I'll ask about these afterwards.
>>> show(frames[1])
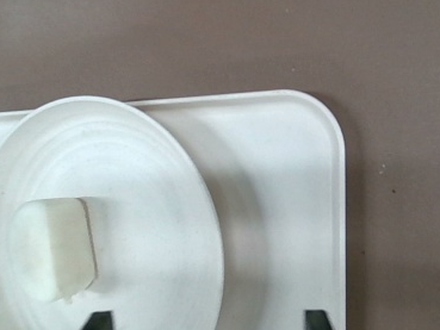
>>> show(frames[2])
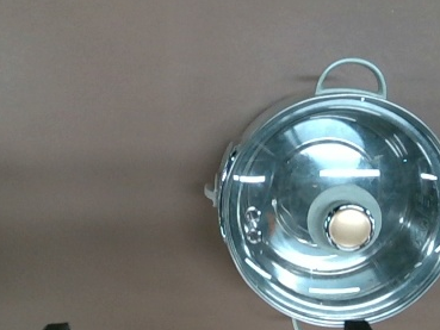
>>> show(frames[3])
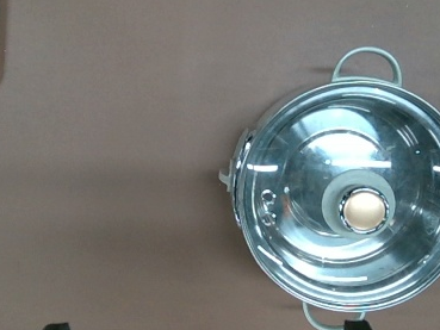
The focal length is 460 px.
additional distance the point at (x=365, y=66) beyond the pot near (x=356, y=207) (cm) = 16.0
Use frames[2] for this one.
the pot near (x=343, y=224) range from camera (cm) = 41.3
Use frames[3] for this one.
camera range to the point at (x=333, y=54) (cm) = 57.8
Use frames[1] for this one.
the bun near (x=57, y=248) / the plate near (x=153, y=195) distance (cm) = 6.4
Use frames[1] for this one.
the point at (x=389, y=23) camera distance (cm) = 23.6
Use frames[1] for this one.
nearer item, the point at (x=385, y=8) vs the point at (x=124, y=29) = point at (x=385, y=8)
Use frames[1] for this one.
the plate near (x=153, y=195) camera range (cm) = 29.1
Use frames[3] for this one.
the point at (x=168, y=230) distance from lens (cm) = 62.4
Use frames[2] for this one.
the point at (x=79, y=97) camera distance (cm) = 60.3
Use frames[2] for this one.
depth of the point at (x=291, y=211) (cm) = 54.2
